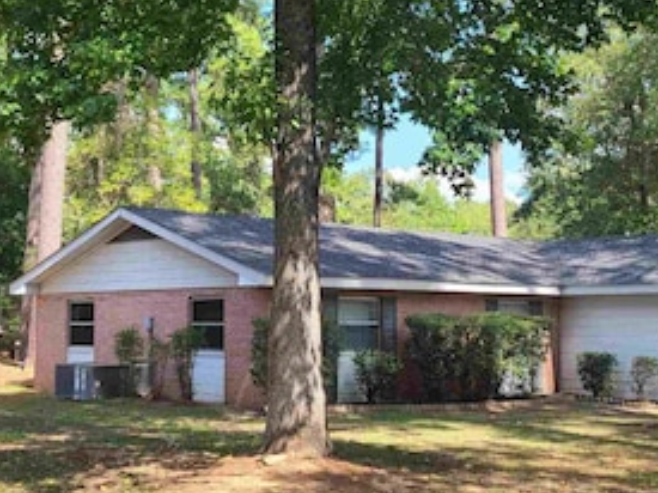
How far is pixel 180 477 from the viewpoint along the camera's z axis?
9754 millimetres

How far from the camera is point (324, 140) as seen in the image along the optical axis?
1130cm

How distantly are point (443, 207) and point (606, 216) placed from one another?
145ft

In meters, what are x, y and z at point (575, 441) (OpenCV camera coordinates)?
(3.12, 2.46, 13.44)

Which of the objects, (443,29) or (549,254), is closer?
(443,29)

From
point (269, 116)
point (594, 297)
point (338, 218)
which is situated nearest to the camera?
point (269, 116)

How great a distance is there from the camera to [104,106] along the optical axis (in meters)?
9.14

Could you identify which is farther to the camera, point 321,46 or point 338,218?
point 338,218

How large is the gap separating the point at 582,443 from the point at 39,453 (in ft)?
21.2

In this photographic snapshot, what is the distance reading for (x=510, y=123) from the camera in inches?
433

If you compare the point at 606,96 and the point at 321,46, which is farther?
the point at 606,96

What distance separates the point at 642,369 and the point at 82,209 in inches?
994

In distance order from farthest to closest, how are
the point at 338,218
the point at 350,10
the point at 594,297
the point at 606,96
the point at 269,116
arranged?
the point at 338,218 > the point at 606,96 > the point at 594,297 > the point at 350,10 > the point at 269,116

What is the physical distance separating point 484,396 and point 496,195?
1454 centimetres

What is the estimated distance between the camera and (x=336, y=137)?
11.7 metres

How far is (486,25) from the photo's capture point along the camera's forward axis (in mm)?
11092

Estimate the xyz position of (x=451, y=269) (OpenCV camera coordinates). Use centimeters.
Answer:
(243, 45, 2118)

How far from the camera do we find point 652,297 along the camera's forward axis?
20.7 m

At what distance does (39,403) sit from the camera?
61.1 ft

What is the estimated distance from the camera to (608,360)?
20773 millimetres

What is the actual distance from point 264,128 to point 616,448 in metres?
6.15

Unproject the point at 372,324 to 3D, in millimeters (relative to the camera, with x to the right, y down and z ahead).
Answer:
(790, 1411, 19428)

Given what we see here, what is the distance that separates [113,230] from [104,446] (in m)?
8.54
